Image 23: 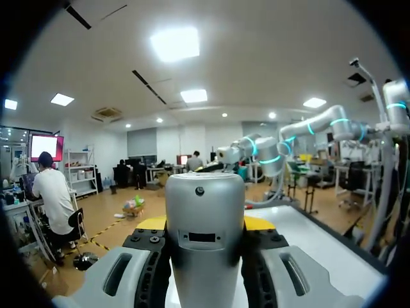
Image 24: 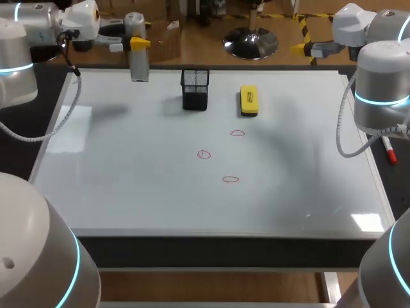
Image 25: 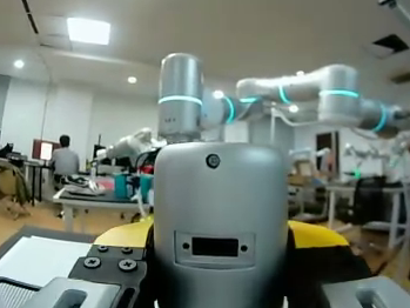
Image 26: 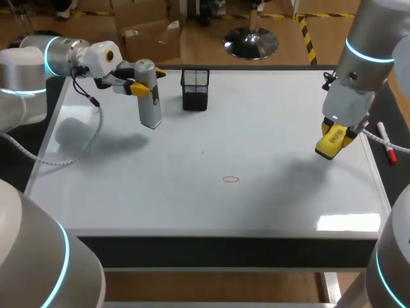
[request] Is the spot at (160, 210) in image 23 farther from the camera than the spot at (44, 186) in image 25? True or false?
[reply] False.
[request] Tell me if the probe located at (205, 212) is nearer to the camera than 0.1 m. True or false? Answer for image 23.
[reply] True.
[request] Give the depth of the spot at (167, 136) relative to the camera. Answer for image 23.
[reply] Approximately 5.08 m.
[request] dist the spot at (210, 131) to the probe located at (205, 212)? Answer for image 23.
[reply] Approximately 5.03 m.
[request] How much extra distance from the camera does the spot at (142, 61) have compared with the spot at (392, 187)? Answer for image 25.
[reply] Approximately 1.51 m.
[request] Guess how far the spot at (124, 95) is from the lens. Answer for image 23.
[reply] Approximately 2.46 m.
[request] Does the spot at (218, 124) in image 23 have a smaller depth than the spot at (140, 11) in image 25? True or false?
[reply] False.
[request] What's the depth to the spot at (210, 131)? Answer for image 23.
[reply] Approximately 4.99 m.
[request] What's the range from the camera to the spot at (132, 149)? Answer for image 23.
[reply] Approximately 5.15 m.
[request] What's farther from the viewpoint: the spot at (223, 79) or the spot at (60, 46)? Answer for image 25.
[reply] The spot at (223, 79).
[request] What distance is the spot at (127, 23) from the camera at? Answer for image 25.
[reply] Approximately 2.63 m.
